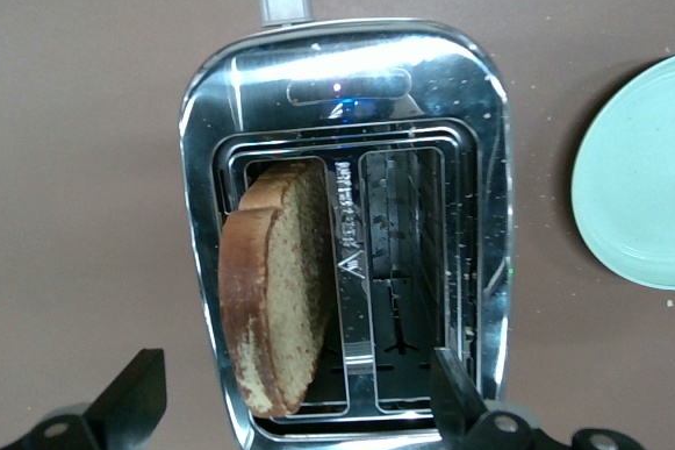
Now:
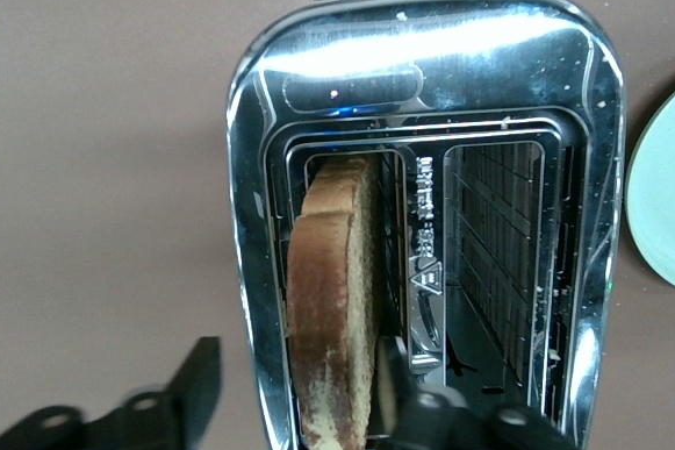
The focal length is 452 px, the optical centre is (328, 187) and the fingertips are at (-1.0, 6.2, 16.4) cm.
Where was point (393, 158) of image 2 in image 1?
[323, 163]
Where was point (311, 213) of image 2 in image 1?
[245, 209]
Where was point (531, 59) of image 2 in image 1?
[424, 80]
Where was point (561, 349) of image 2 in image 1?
[474, 326]
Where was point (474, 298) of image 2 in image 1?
[429, 287]
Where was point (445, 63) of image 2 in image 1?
[353, 84]
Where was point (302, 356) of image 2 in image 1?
[231, 323]
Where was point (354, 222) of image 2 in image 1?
[283, 216]
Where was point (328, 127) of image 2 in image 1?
[263, 138]
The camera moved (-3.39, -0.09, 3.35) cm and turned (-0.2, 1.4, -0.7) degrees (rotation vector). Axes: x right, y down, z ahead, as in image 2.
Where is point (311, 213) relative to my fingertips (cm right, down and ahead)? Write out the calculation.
Same point in image 1: (245, 209)
Lens distortion: small
Corrected for the turn = (245, 209) rotated by (0.2, -1.4, 0.7) degrees = (233, 206)
Disparity in x = 233 − 311 = -78 px
Pixels from centre = 233 − 328 = -95 px
Depth = (focal length × move right − pixels from centre × move ahead) / disparity = (452 × (-3.39) − (-95) × 3.35) / (-78) = (-1532.28 − (-318.25)) / (-78) = -1214.03 / (-78) = 15.6 cm
Right of the camera = (x − centre x) × depth / focal length = (311 − 328) × 15.6 / 452 = -0.6 cm
Down from the camera = (y − centre y) × depth / focal length = (213 − 187) × 15.6 / 452 = 0.9 cm
From the fingertips = (right, down, depth) − fingertips = (-0.6, 0.9, 15.6) − (-1.0, 6.2, 16.4) = (0.4, -5.3, -0.8) cm
Is that point where the fingertips would close? no
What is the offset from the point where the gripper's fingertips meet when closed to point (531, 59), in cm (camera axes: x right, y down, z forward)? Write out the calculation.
Same point in image 1: (424, 80)
Lens distortion: small
Corrected for the turn = (424, 80) rotated by (0.2, -1.4, 0.7) degrees = (414, 80)
Disparity in x = 414 − 531 = -117 px
Pixels from centre = 414 − 328 = 86 px
Depth = (focal length × move right − pixels from centre × move ahead) / disparity = (452 × (-3.39) − 86 × 3.35) / (-117) = (-1532.28 − 288.1) / (-117) = -1820.38 / (-117) = 15.6 cm
Right of the camera = (x − centre x) × depth / focal length = (531 − 328) × 15.6 / 452 = 7.0 cm
Down from the camera = (y − centre y) × depth / focal length = (59 − 187) × 15.6 / 452 = -4.4 cm
From the fingertips = (right, down, depth) − fingertips = (7.0, -4.4, 15.6) − (-1.0, 6.2, 16.4) = (8.0, -10.6, -0.8) cm
Is that point where the fingertips would close? no
